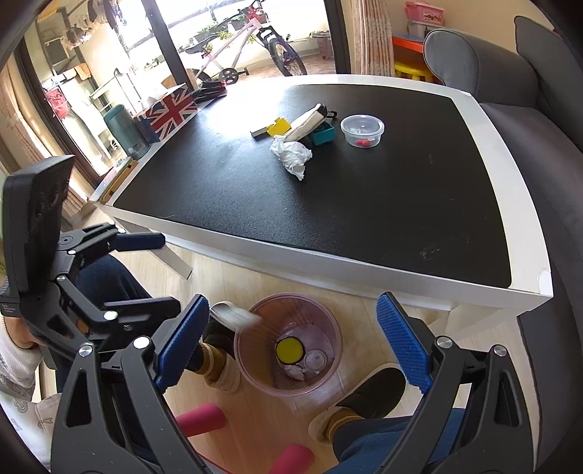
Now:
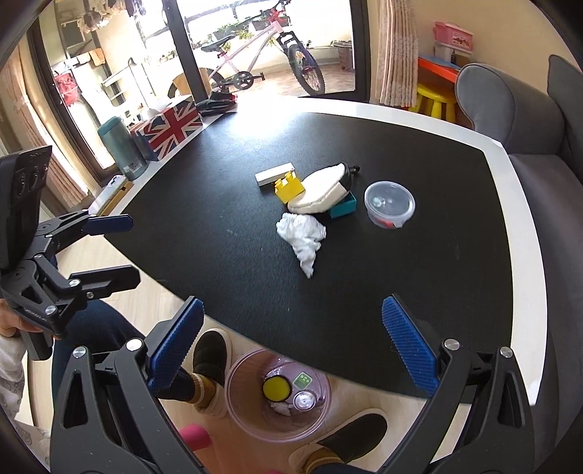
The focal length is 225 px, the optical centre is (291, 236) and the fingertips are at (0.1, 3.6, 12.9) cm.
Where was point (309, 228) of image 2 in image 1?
[297, 147]
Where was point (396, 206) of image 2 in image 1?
[369, 128]
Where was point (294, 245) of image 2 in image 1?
[286, 159]
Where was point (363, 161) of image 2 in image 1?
[340, 109]
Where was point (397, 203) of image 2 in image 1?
[369, 126]
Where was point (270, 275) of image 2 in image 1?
[268, 188]
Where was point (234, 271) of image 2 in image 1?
[236, 192]
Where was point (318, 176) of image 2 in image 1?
[301, 117]
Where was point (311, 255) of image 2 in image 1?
[300, 164]
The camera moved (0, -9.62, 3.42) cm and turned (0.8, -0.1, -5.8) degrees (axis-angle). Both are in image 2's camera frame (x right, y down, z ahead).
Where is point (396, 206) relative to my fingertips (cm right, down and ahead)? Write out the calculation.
Same point in image 1: (369, 128)
Lens distortion: too large to triangulate
Depth by eye ~ 23.0 cm
Right of the camera ~ 11.8 cm
Down from the camera ~ -3.3 cm
Offset = (right, down, depth) - fingertips = (11.8, -3.3, 23.0) - (0.1, 3.6, 12.9) = (11.7, -6.9, 10.1) cm
Is that point where the fingertips would close? no
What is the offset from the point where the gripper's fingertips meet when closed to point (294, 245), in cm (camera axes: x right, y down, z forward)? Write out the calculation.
Same point in image 1: (286, 159)
Lens distortion: small
With the camera's turn undone = (286, 159) rotated by (-0.8, 0.1, 5.8) degrees = (294, 162)
Parallax in y = 162 - 245 = -83 px
Pixels from centre = 162 - 236 = -74 px
Depth = (focal length * move down - pixels from centre * move ahead) / parallax = (225 * (-9.62) - (-74) * 3.42) / (-83) = (-2164.5 - (-253.08)) / (-83) = -1911.42 / (-83) = 23.0 cm
Right of the camera = (x - centre x) * depth / focal length = (294 - 291) * 23.0 / 225 = 0.3 cm
Down from the camera = (y - centre y) * depth / focal length = (245 - 236) * 23.0 / 225 = 0.9 cm
Offset = (right, down, depth) - fingertips = (0.3, 0.9, 23.0) - (0.1, 3.6, 12.9) = (0.2, -2.7, 10.1) cm
Is that point where the fingertips would close? no
